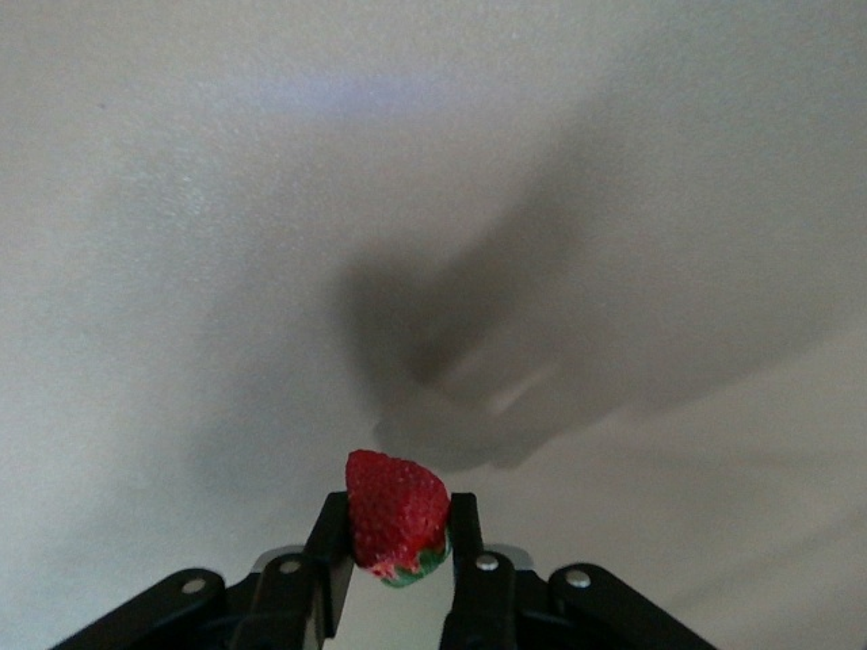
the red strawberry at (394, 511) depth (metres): 0.141
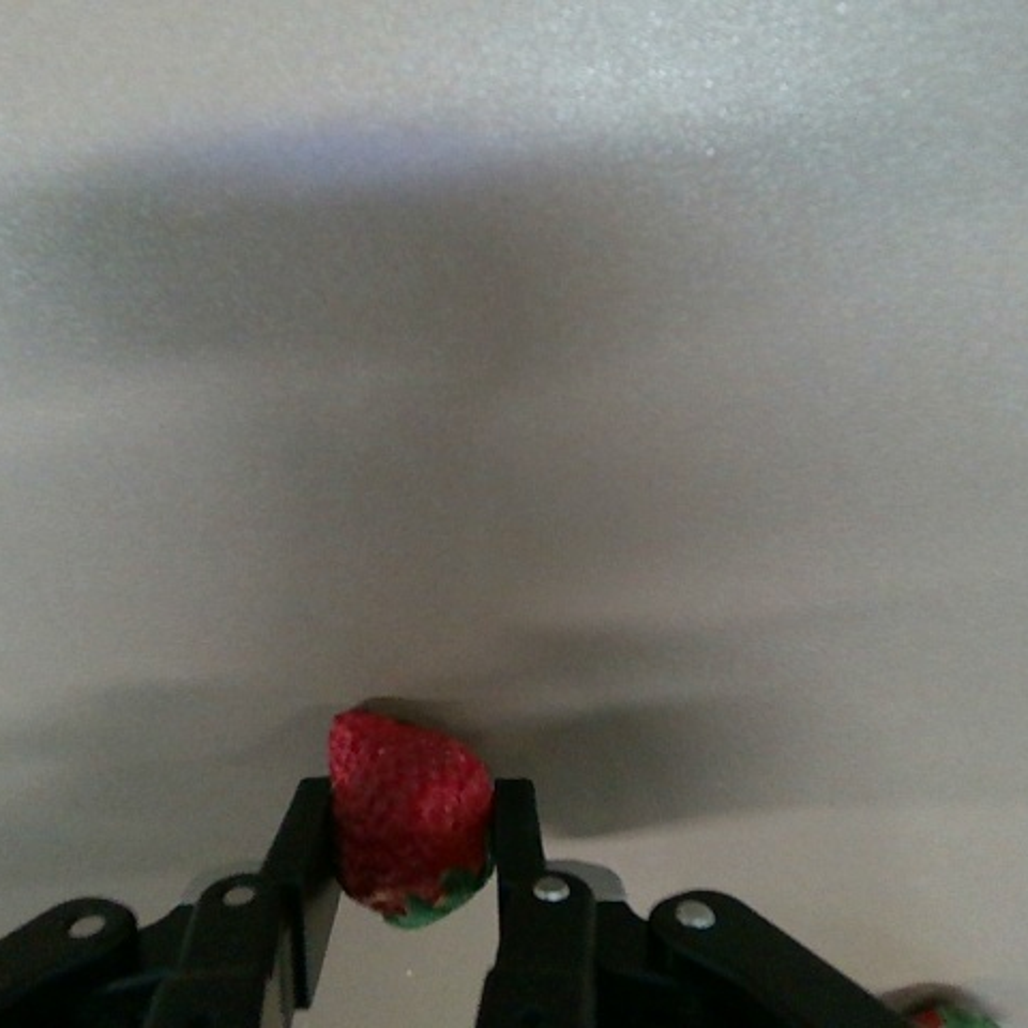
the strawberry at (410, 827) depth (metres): 0.140
